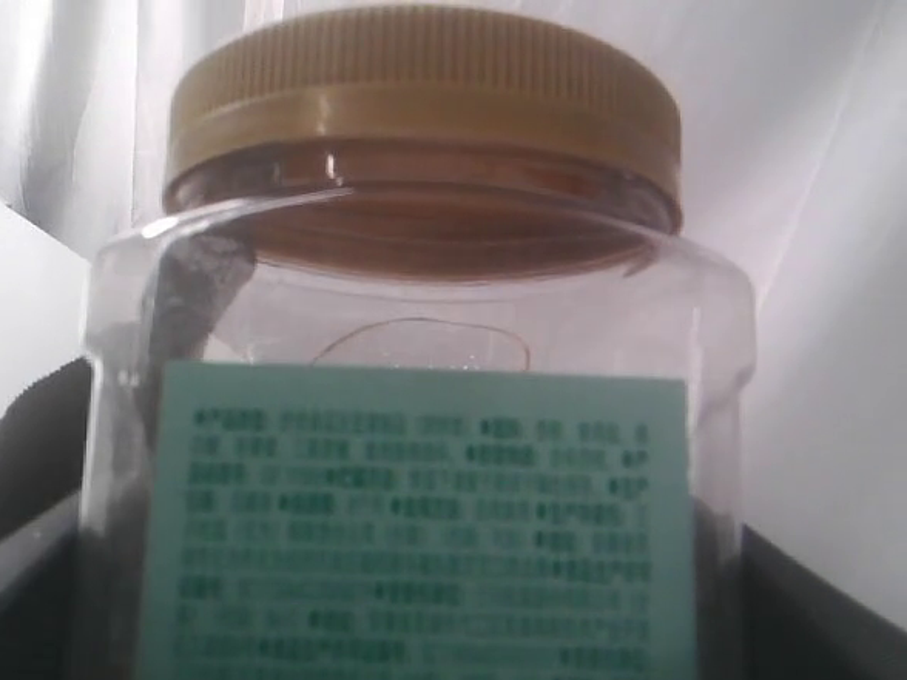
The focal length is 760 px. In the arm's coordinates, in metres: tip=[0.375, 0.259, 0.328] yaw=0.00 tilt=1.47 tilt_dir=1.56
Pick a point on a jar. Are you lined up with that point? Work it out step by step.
Jar: pixel (415, 224)
Where the gripper would land, going straight down: (408, 538)
Gap right in the picture ≈ -0.007 m
Gap up in the picture ≈ -0.009 m (as if seen from straight overhead; perspective puts the point's pixel above the landing spot)
Picture right, in the arm's axes = (cos(yaw), sin(yaw)) = (cos(0.00), sin(0.00)) = (1.000, 0.000)
Picture up, in the arm's axes = (-sin(yaw), cos(yaw)) = (0.000, 1.000)
Move = gap right × picture right + gap up × picture up = -0.007 × (1.000, 0.000) + (-0.009) × (0.000, 1.000) = (-0.007, -0.009) m
Goal = tip + move = (0.375, 0.259) + (-0.007, -0.009) = (0.368, 0.250) m
Length of the move = √((-0.007)² + (-0.009)²) = 0.011 m
Lined up (within 0.02 m)? 0.011 < 0.02, so yes
